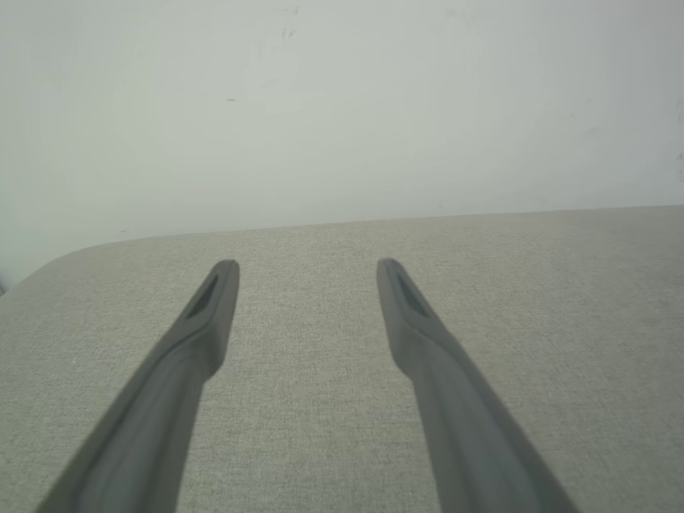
distance camera to point (x=244, y=169): 64 centimeters.
depth reading for point (x=320, y=363): 26 centimeters.
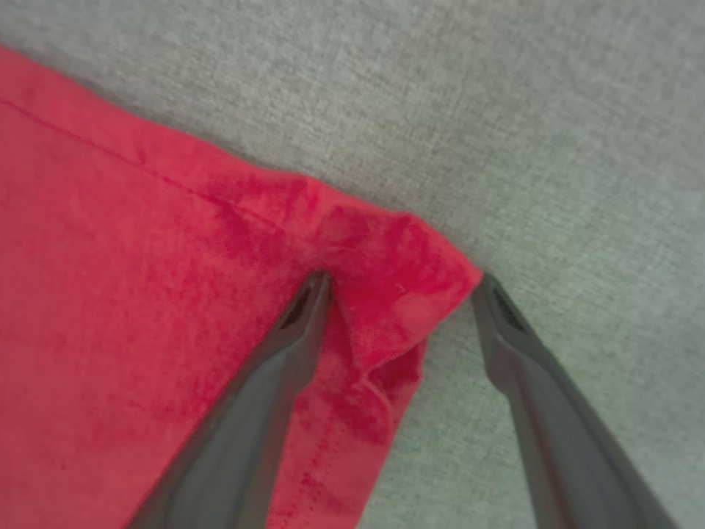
distance camera to point (x=34, y=185): 11 centimeters.
depth reading for point (x=360, y=79): 10 centimeters.
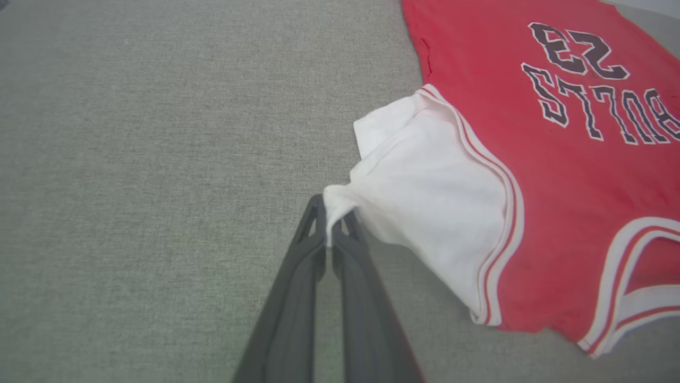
distance camera to point (x=223, y=312): 13 centimeters.
depth reading for point (x=574, y=297): 14 centimeters.
